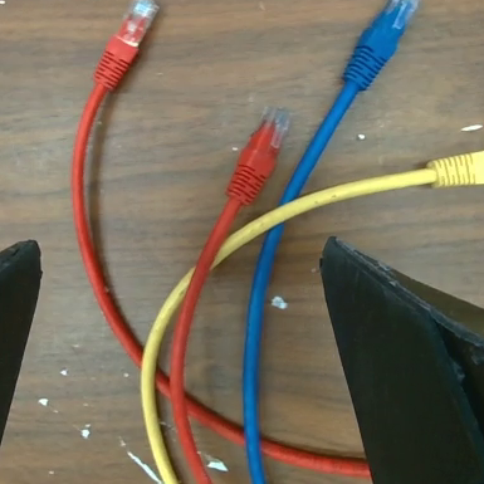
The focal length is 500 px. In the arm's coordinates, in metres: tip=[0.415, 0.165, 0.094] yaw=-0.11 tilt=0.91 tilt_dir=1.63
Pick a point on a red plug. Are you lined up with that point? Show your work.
Red plug: pixel (258, 156)
Spot straight below the gripper: (211, 234)
Error right in the picture ≈ 0.019 m
Error up in the picture ≈ 0.033 m
Picture right, in the arm's axes = (cos(yaw), sin(yaw)) = (cos(-0.11), sin(-0.11)) = (0.994, -0.110)
Picture up, in the arm's axes = (-sin(yaw), cos(yaw)) = (0.110, 0.994)
Move = error right · picture right + error up · picture up = 0.019 · (0.994, -0.110) + 0.033 · (0.110, 0.994) = (0.023, 0.031) m
Target = tip + move = (0.415, 0.165) + (0.023, 0.031) = (0.438, 0.196) m
Length of the move = √(0.023² + 0.031²) = 0.039 m
Lined up (within 0.02 m)? 0.039 ≥ 0.02, so no
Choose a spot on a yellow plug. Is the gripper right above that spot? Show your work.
Yellow plug: pixel (482, 166)
Spot straight below the gripper: (211, 234)
Error right in the picture ≈ 0.108 m
Error up in the picture ≈ 0.029 m
Picture right, in the arm's axes = (cos(yaw), sin(yaw)) = (cos(-0.11), sin(-0.11)) = (0.994, -0.110)
Picture up, in the arm's axes = (-sin(yaw), cos(yaw)) = (0.110, 0.994)
Move = error right · picture right + error up · picture up = 0.108 · (0.994, -0.110) + 0.029 · (0.110, 0.994) = (0.111, 0.017) m
Target = tip + move = (0.415, 0.165) + (0.111, 0.017) = (0.526, 0.182) m
Length of the move = √(0.111² + 0.017²) = 0.112 m
Lined up (within 0.02 m)? 0.112 ≥ 0.02, so no
